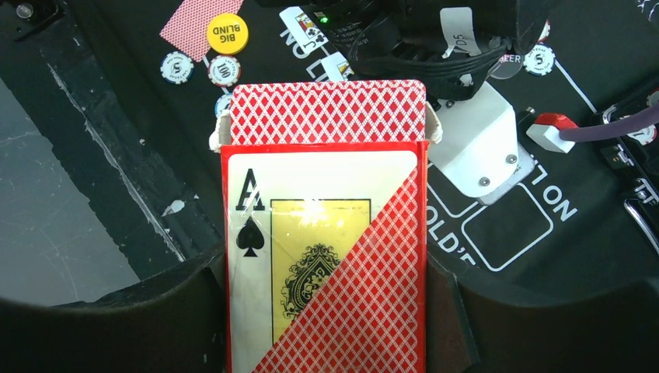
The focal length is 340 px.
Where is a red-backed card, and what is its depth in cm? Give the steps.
Position in the image: (326, 201)
Opposite edges: (227, 260), (425, 256)
Apparent span = sqrt((425 - 227)^2 + (260 - 256)^2) = 198 px
Real span ≈ 6.1 cm
Depth = focal length * real span / apparent span = 340 * 6.1 / 198 = 10.5 cm
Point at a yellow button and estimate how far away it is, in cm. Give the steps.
Position in the image: (227, 34)
Opposite edges: (207, 34), (248, 34)
Apparent span = 248 - 207 = 41 px
Real span ≈ 5.0 cm
Depth = focal length * real span / apparent span = 340 * 5.0 / 41 = 41.5 cm
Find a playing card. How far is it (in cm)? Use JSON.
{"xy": [309, 38], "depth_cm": 40.9}
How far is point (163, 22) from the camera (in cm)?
41.1
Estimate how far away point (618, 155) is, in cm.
36.4
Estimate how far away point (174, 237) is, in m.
0.400
